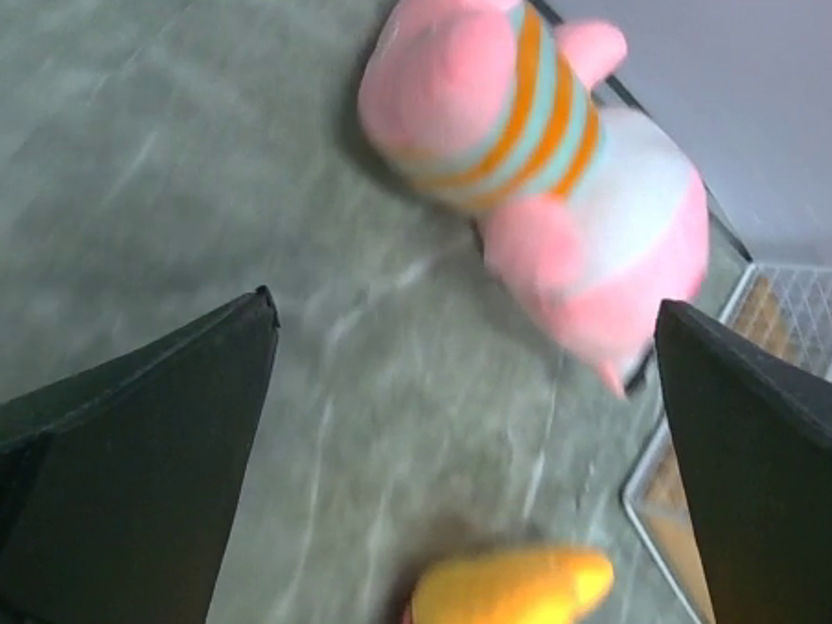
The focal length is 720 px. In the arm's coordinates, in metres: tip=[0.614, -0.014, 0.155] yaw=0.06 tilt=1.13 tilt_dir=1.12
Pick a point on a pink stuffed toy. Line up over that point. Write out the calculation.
Pink stuffed toy: at (582, 196)
Spot straight below the gripper: (202, 286)
Offset right in the image ≈ 0.105 m
Offset up in the image ≈ 0.034 m
Image right, in the arm's axes = (cos(yaw), sin(yaw)) = (cos(0.06), sin(0.06)) = (0.998, 0.060)
Image up, in the arm's axes = (-sin(yaw), cos(yaw)) = (-0.060, 0.998)
Move = offset right × image right + offset up × image up = 0.105 × (0.998, 0.060) + 0.034 × (-0.060, 0.998) = (0.103, 0.040) m
Target = tip + move = (0.614, -0.014) + (0.103, 0.040) = (0.717, 0.026) m
Distance to move = √(0.103² + 0.040²) = 0.110 m
Lined up already (within 0.02 m)? 0.110 ≥ 0.02, so no
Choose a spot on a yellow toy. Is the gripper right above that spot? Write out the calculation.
Yellow toy: at (505, 608)
Spot straight below the gripper: (202, 286)
Offset right in the image ≈ 0.081 m
Offset up in the image ≈ -0.111 m
Image right, in the arm's axes = (cos(yaw), sin(yaw)) = (cos(0.06), sin(0.06)) = (0.998, 0.060)
Image up, in the arm's axes = (-sin(yaw), cos(yaw)) = (-0.060, 0.998)
Move = offset right × image right + offset up × image up = 0.081 × (0.998, 0.060) + (-0.111) × (-0.060, 0.998) = (0.087, -0.106) m
Target = tip + move = (0.614, -0.014) + (0.087, -0.106) = (0.701, -0.120) m
Distance to move = √(0.087² + (-0.106)²) = 0.137 m
Lined up (within 0.02 m)? 0.137 ≥ 0.02, so no
